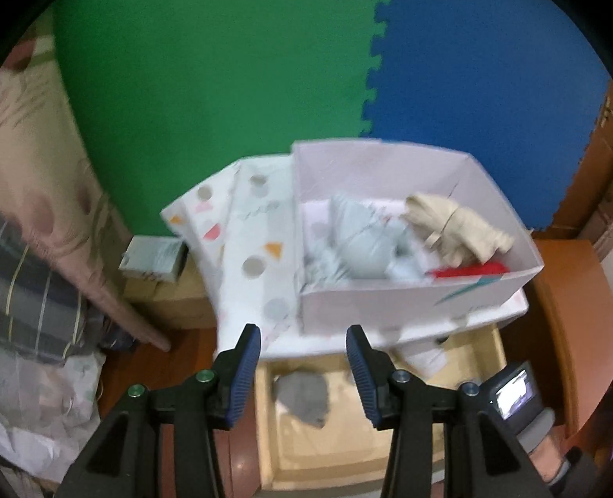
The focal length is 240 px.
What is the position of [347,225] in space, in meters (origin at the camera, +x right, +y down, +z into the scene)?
(0.047, -0.027, 0.272)

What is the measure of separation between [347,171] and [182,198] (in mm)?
327

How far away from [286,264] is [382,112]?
40.3 cm

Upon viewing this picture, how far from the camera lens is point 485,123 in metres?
0.443

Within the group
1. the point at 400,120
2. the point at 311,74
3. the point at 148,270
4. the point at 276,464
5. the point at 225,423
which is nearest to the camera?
the point at 225,423

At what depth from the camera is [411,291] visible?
0.189 m

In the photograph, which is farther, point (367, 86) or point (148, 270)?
point (148, 270)

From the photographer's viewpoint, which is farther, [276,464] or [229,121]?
[229,121]

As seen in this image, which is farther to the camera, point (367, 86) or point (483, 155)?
point (483, 155)

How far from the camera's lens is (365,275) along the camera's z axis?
231 mm

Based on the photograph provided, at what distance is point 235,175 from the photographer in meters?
0.455

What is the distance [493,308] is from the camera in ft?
0.908

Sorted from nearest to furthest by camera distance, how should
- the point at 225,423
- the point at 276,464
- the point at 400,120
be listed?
1. the point at 225,423
2. the point at 276,464
3. the point at 400,120

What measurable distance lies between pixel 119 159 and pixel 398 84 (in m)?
0.672

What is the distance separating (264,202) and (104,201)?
42.7 cm

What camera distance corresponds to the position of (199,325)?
715mm

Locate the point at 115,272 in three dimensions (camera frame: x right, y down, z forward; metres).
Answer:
(-0.524, 0.055, 0.511)

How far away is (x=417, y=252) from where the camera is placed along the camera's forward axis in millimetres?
344

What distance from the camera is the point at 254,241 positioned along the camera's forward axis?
35.4 cm

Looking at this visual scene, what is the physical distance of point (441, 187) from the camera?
384mm

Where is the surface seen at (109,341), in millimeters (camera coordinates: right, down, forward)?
(-682, 306, 580)

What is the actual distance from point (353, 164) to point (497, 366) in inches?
16.94

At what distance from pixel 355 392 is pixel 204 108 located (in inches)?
24.44
